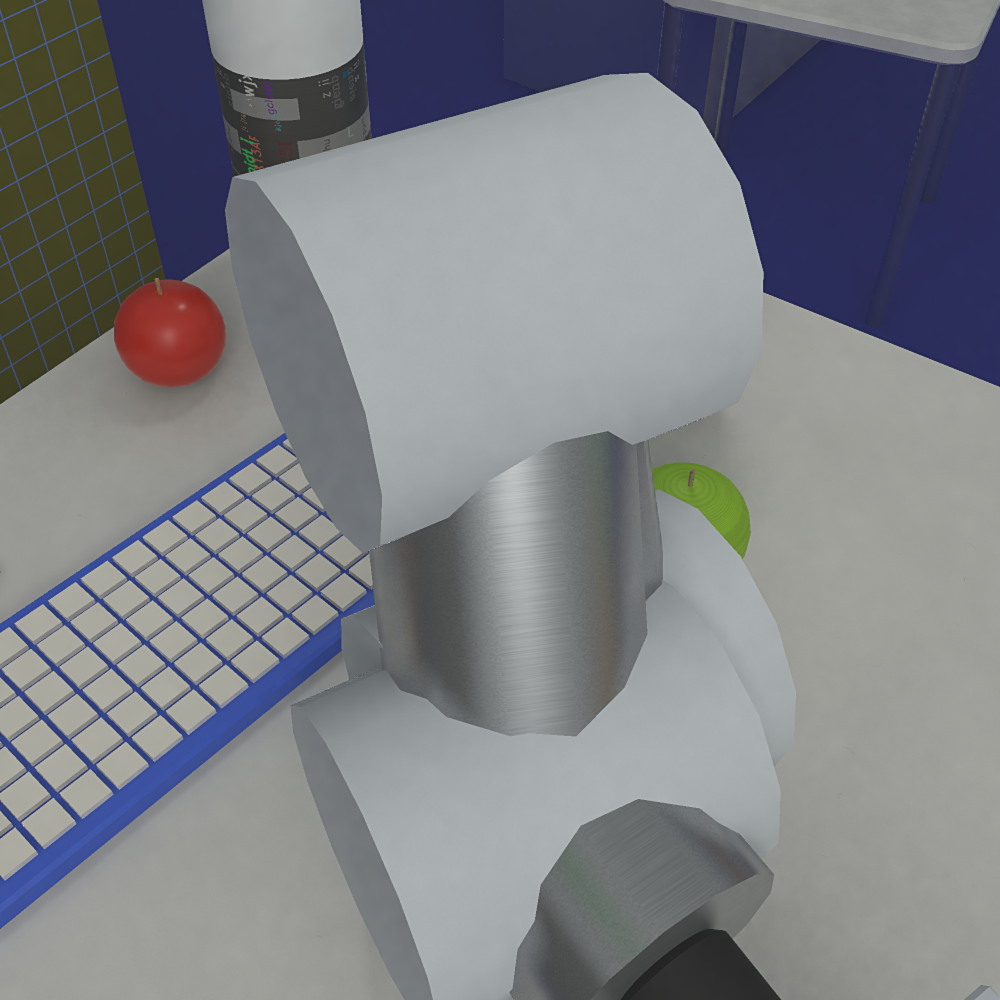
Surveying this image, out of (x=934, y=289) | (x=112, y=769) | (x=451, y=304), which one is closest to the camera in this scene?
(x=451, y=304)

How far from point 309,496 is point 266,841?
19.2 centimetres

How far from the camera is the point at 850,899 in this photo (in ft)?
1.681

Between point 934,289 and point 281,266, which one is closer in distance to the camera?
point 281,266

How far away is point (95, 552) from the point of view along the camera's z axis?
0.642 metres

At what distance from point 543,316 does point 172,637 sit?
345mm

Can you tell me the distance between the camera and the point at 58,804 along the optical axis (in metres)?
0.523

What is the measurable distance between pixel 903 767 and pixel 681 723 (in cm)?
25.0

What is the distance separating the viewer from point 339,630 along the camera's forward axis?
1.937ft

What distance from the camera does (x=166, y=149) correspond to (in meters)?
2.226

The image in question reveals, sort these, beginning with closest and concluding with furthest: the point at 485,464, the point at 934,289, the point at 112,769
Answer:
the point at 485,464 < the point at 112,769 < the point at 934,289

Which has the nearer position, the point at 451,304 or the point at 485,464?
the point at 451,304

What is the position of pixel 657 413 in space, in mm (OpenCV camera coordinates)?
(44, -24, 341)

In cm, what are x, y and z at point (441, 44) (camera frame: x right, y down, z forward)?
(-12.1, -94.3, 250.5)

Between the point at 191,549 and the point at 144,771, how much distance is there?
0.127 metres

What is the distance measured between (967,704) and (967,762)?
33 millimetres

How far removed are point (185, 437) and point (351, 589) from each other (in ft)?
0.548

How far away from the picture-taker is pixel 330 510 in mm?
366

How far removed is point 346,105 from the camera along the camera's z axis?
70.4cm

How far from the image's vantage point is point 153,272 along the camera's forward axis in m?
1.246

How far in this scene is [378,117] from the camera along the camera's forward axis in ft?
7.564

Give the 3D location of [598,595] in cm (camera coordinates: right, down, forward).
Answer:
(2.8, 2.7, 34.1)
